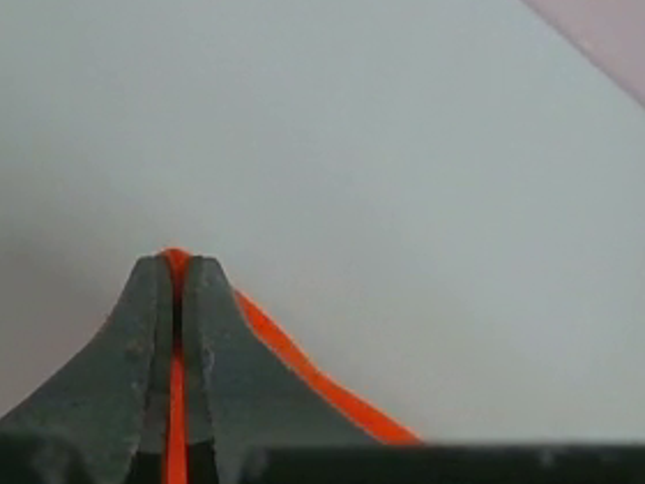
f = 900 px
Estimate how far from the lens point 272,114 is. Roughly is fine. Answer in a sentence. The camera is separated from point 272,114 by 27 cm.
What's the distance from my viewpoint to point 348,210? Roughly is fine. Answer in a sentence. In this image, the depth of point 348,210 is roughly 28 cm.
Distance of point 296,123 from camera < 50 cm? Yes
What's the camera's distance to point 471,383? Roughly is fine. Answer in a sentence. From the look of it, point 471,383 is 29 cm from the camera.
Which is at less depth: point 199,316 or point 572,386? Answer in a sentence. Comparing point 199,316 and point 572,386, the smaller distance from the camera belongs to point 199,316.
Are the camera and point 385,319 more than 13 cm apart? Yes
